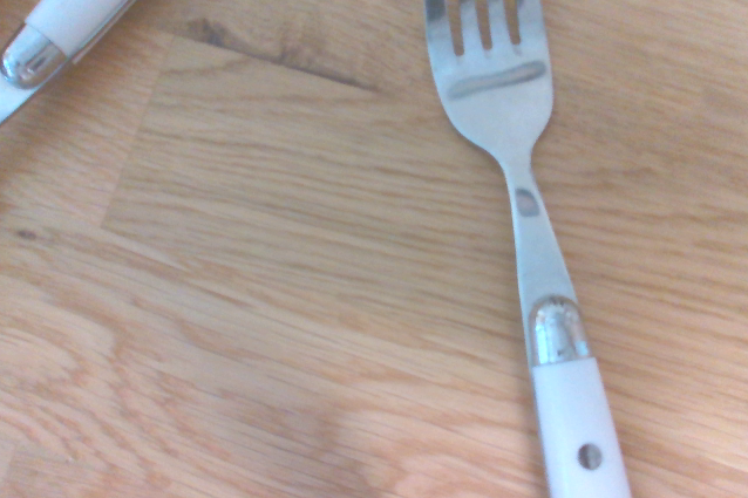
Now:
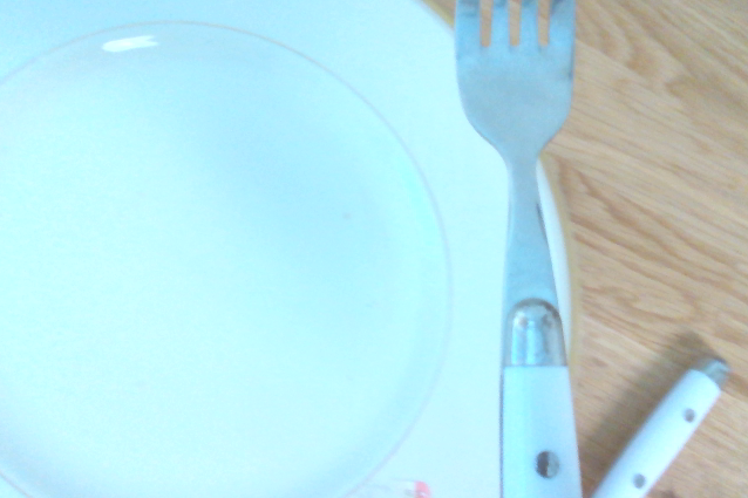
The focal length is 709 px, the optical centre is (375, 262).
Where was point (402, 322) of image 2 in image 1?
out of view
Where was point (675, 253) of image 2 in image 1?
out of view
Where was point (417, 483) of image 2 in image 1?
out of view
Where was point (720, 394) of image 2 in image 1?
out of view
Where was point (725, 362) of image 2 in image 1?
out of view
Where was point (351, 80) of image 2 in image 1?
out of view
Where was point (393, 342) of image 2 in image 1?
out of view
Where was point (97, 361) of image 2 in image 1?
out of view
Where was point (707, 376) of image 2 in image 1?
out of view
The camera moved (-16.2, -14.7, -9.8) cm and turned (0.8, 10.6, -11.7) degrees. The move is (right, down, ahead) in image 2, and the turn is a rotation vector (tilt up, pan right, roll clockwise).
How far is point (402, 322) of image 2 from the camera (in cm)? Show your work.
In image 1: out of view, so can't triangulate
Depth by eye ≈ 24.7 cm
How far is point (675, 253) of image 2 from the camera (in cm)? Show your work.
In image 1: out of view, so can't triangulate
Depth by eye ≈ 27.3 cm
